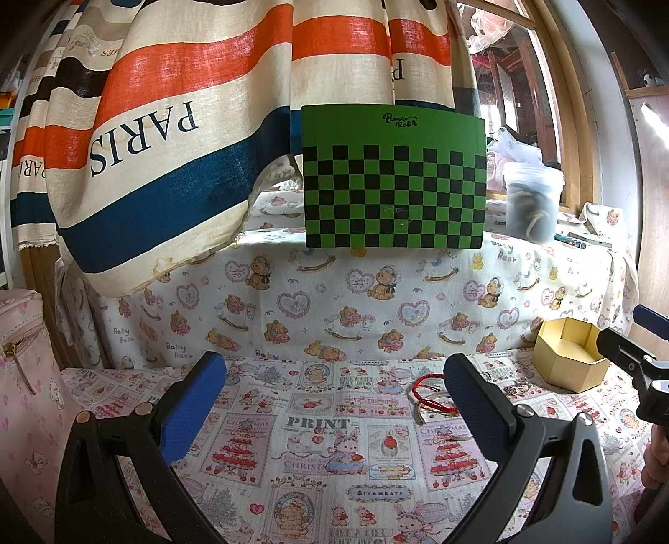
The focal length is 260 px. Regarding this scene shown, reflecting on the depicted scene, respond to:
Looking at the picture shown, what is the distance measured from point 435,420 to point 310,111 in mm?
296

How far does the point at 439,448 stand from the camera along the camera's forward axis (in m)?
0.165

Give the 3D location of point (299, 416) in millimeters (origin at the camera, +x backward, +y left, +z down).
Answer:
(-207, 30, 124)

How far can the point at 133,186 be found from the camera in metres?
0.175

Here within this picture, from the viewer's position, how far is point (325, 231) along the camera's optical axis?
0.228 m

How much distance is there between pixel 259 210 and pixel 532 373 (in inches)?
16.94

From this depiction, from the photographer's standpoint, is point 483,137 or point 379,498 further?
point 483,137

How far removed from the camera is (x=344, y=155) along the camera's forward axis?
0.202 metres

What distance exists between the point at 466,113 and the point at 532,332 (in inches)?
11.79

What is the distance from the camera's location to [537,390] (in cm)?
20.1

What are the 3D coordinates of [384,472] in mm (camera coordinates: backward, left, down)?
(-149, -39, 143)

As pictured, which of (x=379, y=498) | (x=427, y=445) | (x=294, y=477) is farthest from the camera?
(x=427, y=445)

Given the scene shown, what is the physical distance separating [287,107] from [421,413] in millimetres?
312

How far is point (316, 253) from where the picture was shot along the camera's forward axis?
0.258 metres

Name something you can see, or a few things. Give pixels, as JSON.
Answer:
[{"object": "red cord bracelet", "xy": [427, 396]}]

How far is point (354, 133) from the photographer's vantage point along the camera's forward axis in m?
0.194

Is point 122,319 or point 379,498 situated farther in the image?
point 122,319

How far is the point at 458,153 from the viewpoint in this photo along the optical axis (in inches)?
7.65
